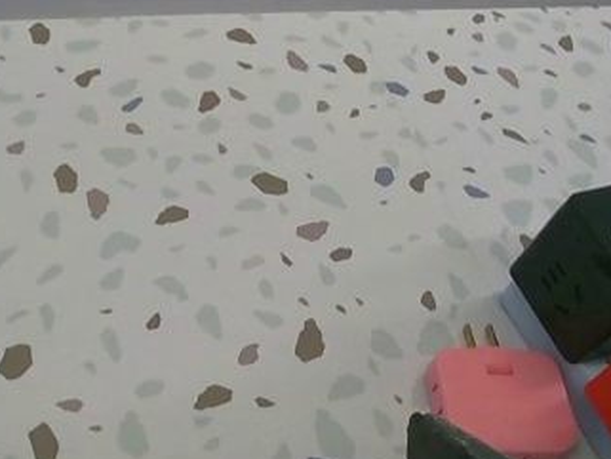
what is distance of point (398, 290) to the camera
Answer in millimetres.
401 mm.
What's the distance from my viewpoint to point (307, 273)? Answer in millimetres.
392 mm.
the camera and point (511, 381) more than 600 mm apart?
No.
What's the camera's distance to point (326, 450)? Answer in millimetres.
332 mm.
